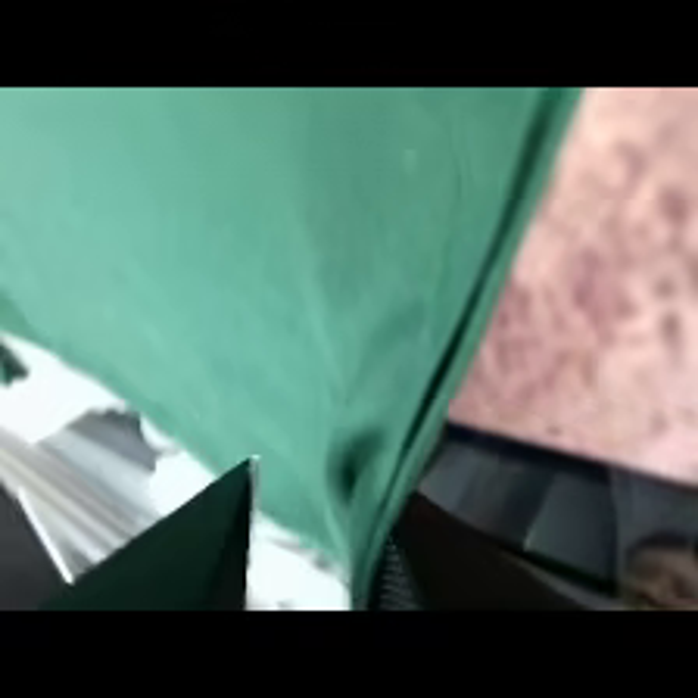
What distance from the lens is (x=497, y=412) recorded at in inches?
7.59

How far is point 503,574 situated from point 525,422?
0.08 m

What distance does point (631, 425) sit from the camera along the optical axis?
0.16 meters

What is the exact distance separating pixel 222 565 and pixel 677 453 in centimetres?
10.3

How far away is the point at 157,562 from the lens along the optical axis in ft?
0.37

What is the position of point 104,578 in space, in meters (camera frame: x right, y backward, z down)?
(-0.030, -0.108, 0.029)

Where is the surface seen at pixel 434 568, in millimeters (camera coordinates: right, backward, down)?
(21, -113, 29)

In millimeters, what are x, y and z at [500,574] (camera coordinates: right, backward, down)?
(30, -111, 29)

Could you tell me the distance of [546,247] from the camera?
15.2 cm

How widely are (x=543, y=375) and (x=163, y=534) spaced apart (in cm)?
10.0

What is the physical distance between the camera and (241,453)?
0.990 ft

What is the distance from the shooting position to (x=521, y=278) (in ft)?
0.53

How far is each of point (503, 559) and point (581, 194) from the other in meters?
0.07

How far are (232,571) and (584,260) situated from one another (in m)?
0.10

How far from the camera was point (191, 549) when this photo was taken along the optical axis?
0.12m

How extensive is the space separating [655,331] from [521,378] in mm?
38

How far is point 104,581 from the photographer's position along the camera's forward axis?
4.22 inches

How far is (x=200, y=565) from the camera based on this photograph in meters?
0.12
